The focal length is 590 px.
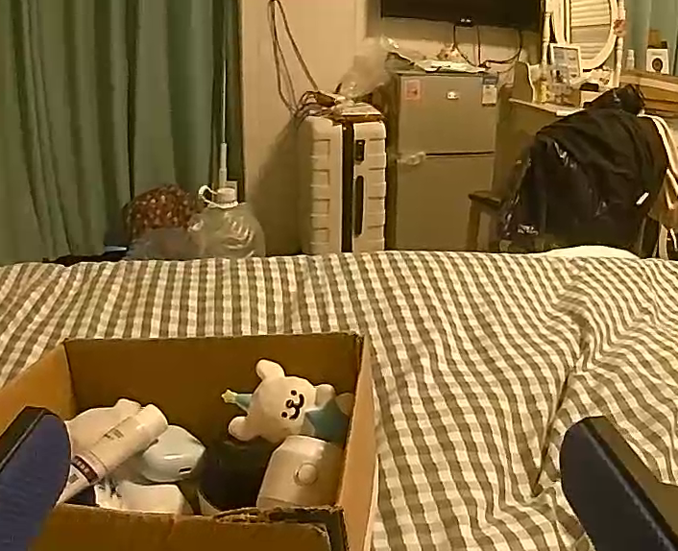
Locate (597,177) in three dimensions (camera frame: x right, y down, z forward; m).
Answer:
(0.671, -0.247, 1.417)

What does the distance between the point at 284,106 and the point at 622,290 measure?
1.903 m

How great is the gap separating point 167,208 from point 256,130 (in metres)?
0.490

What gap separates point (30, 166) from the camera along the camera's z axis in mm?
2156

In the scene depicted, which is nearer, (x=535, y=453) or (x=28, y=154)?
(x=535, y=453)

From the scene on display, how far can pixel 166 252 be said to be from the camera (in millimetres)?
2002

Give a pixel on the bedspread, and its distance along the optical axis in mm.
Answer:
[653,417], 442 mm

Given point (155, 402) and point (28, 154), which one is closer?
point (155, 402)

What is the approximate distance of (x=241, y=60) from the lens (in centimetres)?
226.5

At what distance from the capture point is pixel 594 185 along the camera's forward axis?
1.425 m

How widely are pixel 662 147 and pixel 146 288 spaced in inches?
54.78

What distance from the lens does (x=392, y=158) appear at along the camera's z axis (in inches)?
83.40

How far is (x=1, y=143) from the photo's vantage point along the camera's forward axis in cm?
192.0

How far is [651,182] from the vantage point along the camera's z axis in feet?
4.604

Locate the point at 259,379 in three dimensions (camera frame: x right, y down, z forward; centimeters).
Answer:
(-5.2, 6.9, 38.5)

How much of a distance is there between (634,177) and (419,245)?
97.9 centimetres

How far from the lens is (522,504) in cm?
39.9
